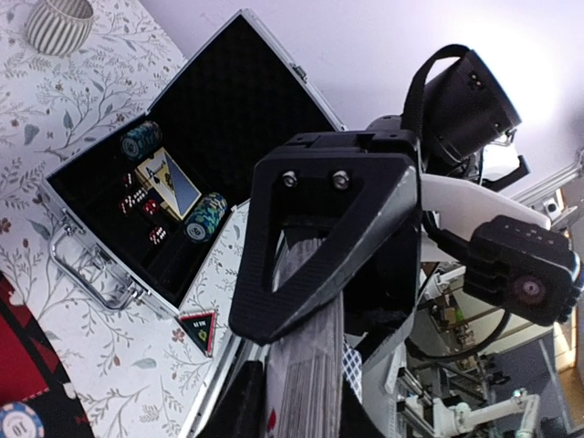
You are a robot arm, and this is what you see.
**Question:** Determine the lateral and vertical displacement of the end effector required to align it with the case in the end effector's frame. Report lengths in centimeters.
**Answer:** 6.0 cm to the left; 6.4 cm up

**Question:** how far do the fingers have to go forward to get to the case
Report lengths in centimeters.
**Answer:** 33.2 cm

